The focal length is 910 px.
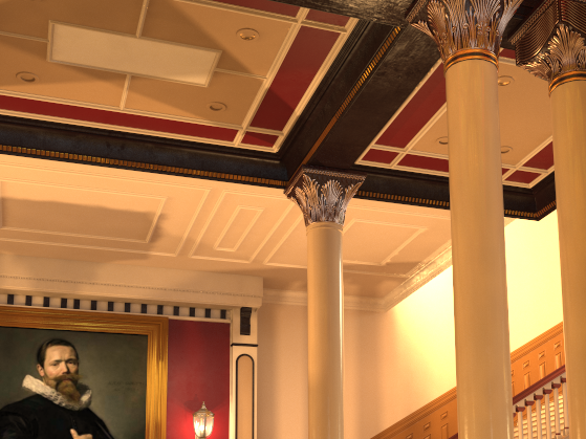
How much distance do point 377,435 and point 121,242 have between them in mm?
4914

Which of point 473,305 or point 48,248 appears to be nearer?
point 473,305

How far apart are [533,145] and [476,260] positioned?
3958 millimetres

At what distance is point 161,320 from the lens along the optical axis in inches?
525

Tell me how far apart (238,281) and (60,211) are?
3.07m

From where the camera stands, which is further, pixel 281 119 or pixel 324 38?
pixel 281 119

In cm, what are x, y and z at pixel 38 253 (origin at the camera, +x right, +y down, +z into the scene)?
(-336, 49, 1268)

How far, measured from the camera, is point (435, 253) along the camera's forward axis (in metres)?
12.6

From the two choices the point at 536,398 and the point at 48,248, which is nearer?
the point at 536,398

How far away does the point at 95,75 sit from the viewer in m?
8.27

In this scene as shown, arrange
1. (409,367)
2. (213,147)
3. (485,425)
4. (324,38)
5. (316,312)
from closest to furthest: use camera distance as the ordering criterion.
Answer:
(485,425), (324,38), (316,312), (213,147), (409,367)

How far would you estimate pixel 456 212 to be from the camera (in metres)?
5.95

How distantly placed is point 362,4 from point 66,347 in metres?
7.79

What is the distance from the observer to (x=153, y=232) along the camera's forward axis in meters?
11.9

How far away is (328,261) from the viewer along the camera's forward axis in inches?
353

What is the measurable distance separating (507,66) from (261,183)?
2.81 m

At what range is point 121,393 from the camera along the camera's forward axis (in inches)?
505

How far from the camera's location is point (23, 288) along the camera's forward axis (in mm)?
12660

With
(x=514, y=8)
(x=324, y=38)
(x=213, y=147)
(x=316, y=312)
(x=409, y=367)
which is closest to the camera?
(x=514, y=8)

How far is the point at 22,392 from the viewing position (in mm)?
12478

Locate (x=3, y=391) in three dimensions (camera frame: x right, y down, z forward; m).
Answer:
(-3.83, 2.30, 12.42)

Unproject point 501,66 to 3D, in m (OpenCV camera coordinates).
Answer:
(1.76, -1.28, 8.01)

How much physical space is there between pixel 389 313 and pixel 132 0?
8.47 m
